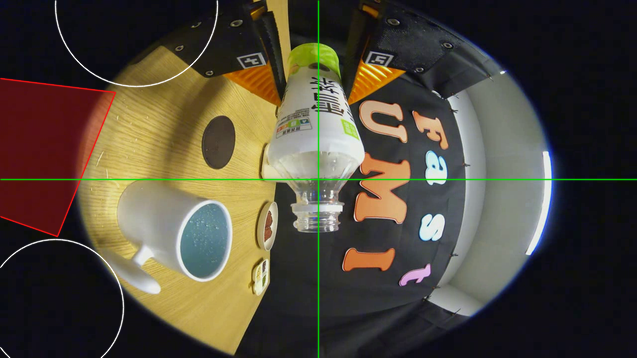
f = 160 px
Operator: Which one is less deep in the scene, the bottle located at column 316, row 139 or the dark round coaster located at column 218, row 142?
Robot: The bottle is closer.
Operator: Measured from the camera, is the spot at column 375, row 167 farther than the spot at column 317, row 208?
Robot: yes
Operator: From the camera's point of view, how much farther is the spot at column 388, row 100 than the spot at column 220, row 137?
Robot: Just about 593 mm.
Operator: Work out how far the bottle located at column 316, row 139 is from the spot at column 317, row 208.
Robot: roughly 41 mm
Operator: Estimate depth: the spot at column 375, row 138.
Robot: It's roughly 750 mm from the lens.
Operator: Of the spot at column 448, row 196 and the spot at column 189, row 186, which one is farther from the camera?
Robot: The spot at column 448, row 196 is farther.
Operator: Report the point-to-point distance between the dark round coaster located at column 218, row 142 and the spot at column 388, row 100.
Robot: About 946 mm, straight-line.
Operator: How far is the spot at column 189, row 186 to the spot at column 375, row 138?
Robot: Just about 780 mm.
